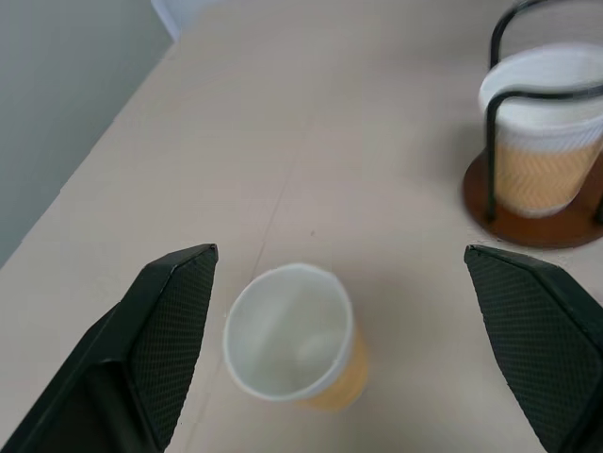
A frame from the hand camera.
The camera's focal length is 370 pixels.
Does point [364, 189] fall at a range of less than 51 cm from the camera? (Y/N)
Y
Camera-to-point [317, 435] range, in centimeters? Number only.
23.9
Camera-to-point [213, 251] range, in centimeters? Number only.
10.3
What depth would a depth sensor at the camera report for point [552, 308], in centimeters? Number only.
6.7
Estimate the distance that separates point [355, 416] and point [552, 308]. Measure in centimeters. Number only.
20.3
